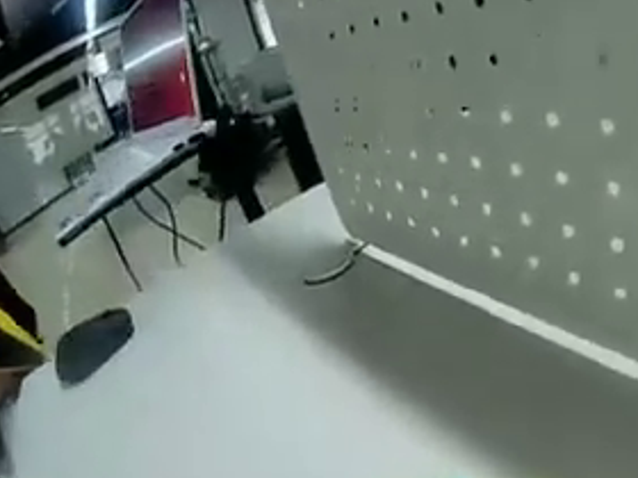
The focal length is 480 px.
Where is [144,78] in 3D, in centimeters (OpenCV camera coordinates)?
(-31.3, -27.1, 76.5)

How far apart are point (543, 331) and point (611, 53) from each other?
0.165m

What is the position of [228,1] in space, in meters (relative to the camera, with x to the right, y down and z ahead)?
(-1.253, -2.880, 5.379)

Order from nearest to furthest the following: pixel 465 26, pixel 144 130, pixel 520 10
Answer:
1. pixel 520 10
2. pixel 465 26
3. pixel 144 130

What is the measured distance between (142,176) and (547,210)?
531 millimetres

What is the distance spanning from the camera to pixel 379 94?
0.269 meters

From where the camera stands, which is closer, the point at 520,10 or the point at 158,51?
the point at 520,10

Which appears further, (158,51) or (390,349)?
(158,51)

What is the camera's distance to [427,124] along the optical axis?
0.798 feet

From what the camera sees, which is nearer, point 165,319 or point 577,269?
point 577,269

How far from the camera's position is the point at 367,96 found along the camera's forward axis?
0.281 metres

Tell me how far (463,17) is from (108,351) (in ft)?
1.358

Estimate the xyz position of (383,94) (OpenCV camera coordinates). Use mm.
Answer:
(34, -83, 266)

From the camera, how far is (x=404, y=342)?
0.287 metres

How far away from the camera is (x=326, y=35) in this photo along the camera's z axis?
286 mm

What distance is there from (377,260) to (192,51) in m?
0.417

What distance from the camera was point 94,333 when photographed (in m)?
0.439

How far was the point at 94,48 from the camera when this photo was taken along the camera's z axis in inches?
217.40

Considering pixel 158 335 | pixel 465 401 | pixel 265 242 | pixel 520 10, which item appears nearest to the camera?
pixel 520 10

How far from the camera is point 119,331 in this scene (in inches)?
17.42

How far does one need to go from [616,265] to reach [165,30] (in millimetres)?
677

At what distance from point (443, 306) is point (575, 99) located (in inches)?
6.97

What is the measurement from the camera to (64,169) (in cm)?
542.3
